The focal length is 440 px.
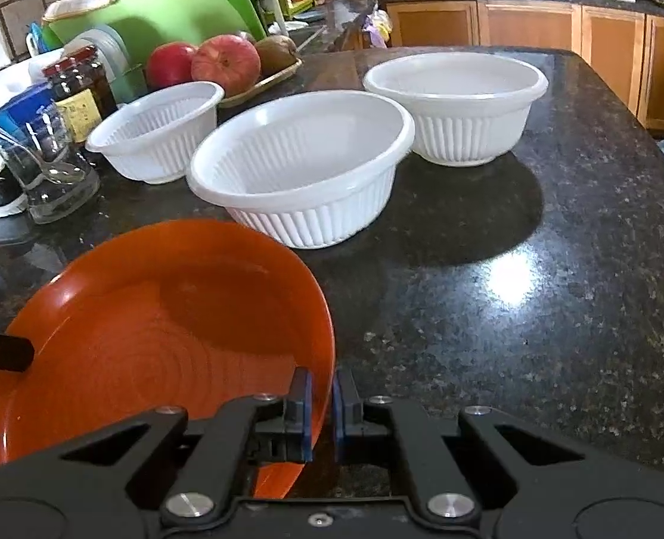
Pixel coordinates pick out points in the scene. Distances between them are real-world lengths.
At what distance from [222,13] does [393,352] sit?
608 mm

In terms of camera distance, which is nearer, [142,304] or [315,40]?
[142,304]

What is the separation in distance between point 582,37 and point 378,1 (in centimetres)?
115.6

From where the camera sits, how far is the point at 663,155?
0.282m

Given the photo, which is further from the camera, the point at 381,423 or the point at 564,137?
the point at 564,137

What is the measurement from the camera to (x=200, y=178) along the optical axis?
218mm

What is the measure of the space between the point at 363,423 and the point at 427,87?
1.007 ft

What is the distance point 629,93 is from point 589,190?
2605 mm

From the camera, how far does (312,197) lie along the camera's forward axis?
20.3 cm

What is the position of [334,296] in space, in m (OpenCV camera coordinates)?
(0.001, 0.014, 0.228)

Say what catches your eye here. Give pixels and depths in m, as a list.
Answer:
- smaller bowl (160, 129): 0.307 m

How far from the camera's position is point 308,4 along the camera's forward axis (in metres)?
1.921

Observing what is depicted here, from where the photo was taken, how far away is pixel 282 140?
0.291 metres

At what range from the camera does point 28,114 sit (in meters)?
0.394

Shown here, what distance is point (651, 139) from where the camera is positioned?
0.302 m

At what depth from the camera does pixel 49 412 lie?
16.3 cm

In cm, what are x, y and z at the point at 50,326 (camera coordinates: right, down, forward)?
(-14.6, 2.9, 19.8)

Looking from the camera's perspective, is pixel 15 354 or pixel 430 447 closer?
pixel 430 447
